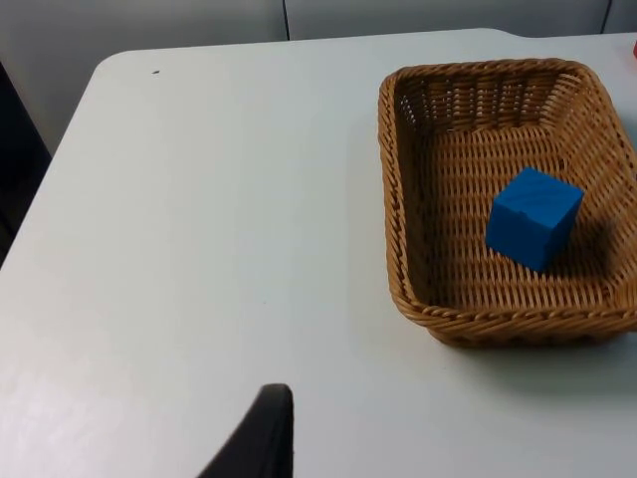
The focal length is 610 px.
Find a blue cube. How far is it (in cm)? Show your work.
Location: (533, 218)
Edges: (513, 260), (550, 175)
Size in pixels = sqrt((550 - 513)^2 + (260 - 175)^2) = 93 px
Real size ≈ 7.3 cm
Distance from the camera = focal length * real size / size in pixels = 610 * 7.3 / 93 = 47.9 cm
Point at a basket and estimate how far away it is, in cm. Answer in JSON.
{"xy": [397, 209], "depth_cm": 47.5}
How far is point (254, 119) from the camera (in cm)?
68.5
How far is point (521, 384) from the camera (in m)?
0.44
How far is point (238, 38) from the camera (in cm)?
86.7
